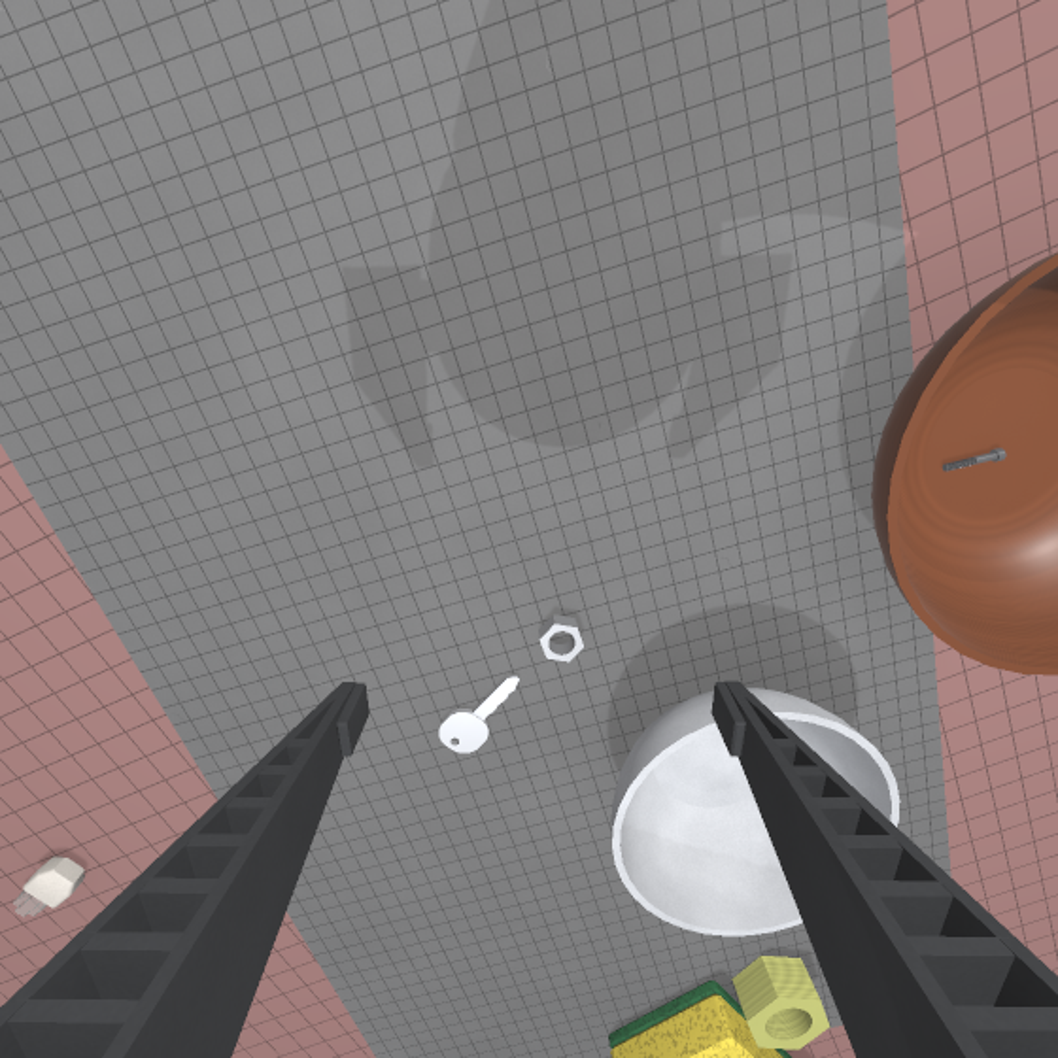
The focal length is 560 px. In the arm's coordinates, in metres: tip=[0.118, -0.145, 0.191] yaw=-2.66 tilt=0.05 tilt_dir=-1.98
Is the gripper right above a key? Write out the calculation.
Key: at (475, 720)
Where the gripper would land: (528, 554)
Error right in the image ≈ -0.024 m
Error up in the image ≈ -0.076 m
Image right, in the arm's axes = (cos(yaw), sin(yaw)) = (cos(-2.66), sin(-2.66)) = (-0.886, -0.463)
Image up, in the arm's axes = (-sin(yaw), cos(yaw)) = (0.463, -0.886)
Move = error right × image right + error up × image up = -0.024 × (-0.886, -0.463) + (-0.076) × (0.463, -0.886) = (-0.014, 0.078) m
New position = tip + move = (0.118, -0.145) + (-0.014, 0.078) = (0.104, -0.067) m
Length of the move = √((-0.014)² + 0.078²) = 0.079 m
Lined up (within 0.02 m)? 0.079 ≥ 0.02, so no
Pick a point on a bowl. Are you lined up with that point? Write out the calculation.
Bowl: at (715, 820)
Where the gripper would land: (528, 554)
Error right in the image ≈ 0.084 m
Error up in the image ≈ -0.130 m
Image right, in the arm's axes = (cos(yaw), sin(yaw)) = (cos(-2.66), sin(-2.66)) = (-0.886, -0.463)
Image up, in the arm's axes = (-sin(yaw), cos(yaw)) = (0.463, -0.886)
Move = error right × image right + error up × image up = 0.084 × (-0.886, -0.463) + (-0.130) × (0.463, -0.886) = (-0.135, 0.076) m
New position = tip + move = (0.118, -0.145) + (-0.135, 0.076) = (-0.017, -0.069) m
Length of the move = √((-0.135)² + 0.076²) = 0.155 m
Lined up (within 0.02 m)? 0.155 ≥ 0.02, so no
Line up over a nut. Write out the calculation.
Nut: at (565, 648)
Where the gripper would land: (528, 554)
Error right in the image ≈ 0.015 m
Error up in the image ≈ -0.041 m
Image right, in the arm's axes = (cos(yaw), sin(yaw)) = (cos(-2.66), sin(-2.66)) = (-0.886, -0.463)
Image up, in the arm's axes = (-sin(yaw), cos(yaw)) = (0.463, -0.886)
Move = error right × image right + error up × image up = 0.015 × (-0.886, -0.463) + (-0.041) × (0.463, -0.886) = (-0.032, 0.029) m
New position = tip + move = (0.118, -0.145) + (-0.032, 0.029) = (0.086, -0.116) m
Length of the move = √((-0.032)² + 0.029²) = 0.043 m
Lined up before moving (within 0.02 m)? 0.043 ≥ 0.02, so no
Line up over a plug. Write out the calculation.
Plug: at (50, 887)
Where the gripper would land: (528, 554)
Error right in the image ≈ -0.222 m
Error up in the image ≈ -0.155 m
Image right, in the arm's axes = (cos(yaw), sin(yaw)) = (cos(-2.66), sin(-2.66)) = (-0.886, -0.463)
Image up, in the arm's axes = (-sin(yaw), cos(yaw)) = (0.463, -0.886)
Move = error right × image right + error up × image up = -0.222 × (-0.886, -0.463) + (-0.155) × (0.463, -0.886) = (0.125, 0.240) m
New position = tip + move = (0.118, -0.145) + (0.125, 0.240) = (0.243, 0.095) m
Length of the move = √(0.125² + 0.240²) = 0.271 m
Lined up before moving (within 0.02 m)? 0.271 ≥ 0.02, so no
